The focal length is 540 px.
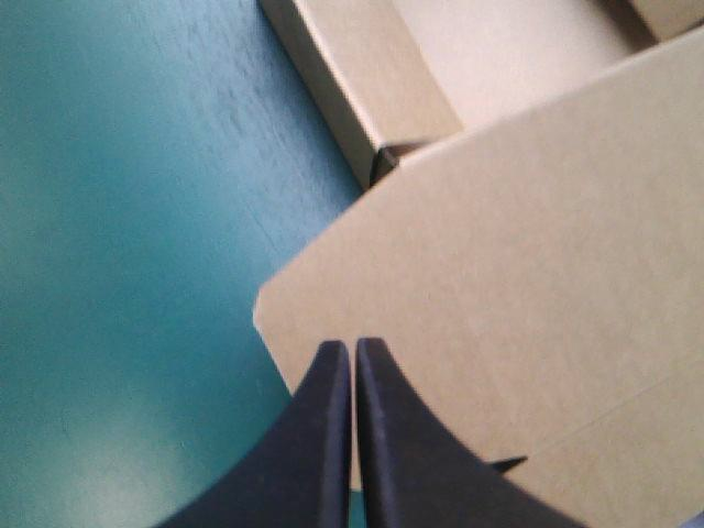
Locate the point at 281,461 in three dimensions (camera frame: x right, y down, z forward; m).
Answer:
(-0.009, 0.030, 0.073)

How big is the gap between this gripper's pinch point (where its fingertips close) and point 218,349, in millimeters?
231

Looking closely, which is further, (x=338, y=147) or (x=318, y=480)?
(x=338, y=147)

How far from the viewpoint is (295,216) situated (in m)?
0.354

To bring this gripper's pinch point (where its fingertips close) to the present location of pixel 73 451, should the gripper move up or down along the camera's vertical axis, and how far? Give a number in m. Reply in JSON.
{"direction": "down", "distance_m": 0.094}

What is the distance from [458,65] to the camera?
37.8 cm

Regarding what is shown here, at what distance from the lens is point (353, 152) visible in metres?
0.332

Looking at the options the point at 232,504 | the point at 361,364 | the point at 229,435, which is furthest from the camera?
the point at 229,435

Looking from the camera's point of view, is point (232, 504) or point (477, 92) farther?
point (477, 92)

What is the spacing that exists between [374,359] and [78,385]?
28.6cm

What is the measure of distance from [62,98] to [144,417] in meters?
0.218

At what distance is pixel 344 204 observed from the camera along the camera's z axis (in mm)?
357

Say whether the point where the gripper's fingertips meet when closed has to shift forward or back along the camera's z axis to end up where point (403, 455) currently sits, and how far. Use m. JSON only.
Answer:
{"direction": "back", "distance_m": 0.047}

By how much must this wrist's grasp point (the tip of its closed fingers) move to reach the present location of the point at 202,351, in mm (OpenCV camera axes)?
(-90, 38, 213)

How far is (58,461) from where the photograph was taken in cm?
32.0

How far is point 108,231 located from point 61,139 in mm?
73

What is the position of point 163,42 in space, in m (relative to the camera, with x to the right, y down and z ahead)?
(-0.128, -0.136, 0.382)

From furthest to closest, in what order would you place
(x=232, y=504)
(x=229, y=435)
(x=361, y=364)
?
(x=229, y=435), (x=361, y=364), (x=232, y=504)

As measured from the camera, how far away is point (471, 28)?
1.263 feet

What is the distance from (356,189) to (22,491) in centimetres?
26.6

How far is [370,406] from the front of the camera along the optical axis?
0.089m

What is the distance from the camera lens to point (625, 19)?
0.386 meters

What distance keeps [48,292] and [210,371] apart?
11.3cm

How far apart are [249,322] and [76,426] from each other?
0.378 ft

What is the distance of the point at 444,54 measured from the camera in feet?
1.247

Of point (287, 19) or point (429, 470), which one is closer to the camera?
point (429, 470)

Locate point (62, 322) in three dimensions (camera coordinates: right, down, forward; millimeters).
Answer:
(-175, 53, 336)
